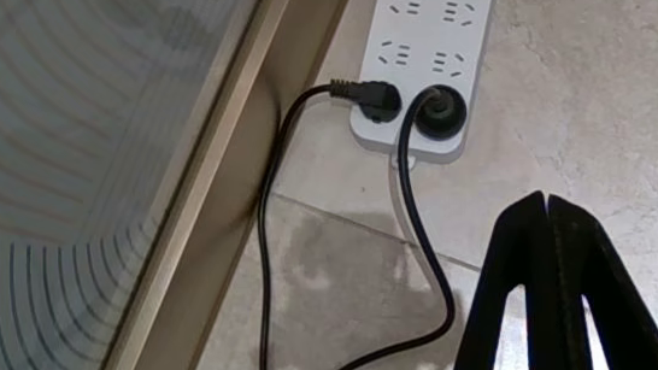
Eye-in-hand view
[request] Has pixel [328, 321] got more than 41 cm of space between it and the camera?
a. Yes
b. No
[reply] a.
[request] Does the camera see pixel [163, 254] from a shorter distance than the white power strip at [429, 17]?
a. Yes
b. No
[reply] a.
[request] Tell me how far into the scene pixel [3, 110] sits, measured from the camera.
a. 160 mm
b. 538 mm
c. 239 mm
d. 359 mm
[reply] d.
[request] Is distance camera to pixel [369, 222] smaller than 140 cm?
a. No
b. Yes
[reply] b.
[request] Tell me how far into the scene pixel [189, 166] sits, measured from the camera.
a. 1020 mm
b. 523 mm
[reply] b.
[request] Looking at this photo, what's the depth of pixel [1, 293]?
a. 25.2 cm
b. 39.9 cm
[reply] b.
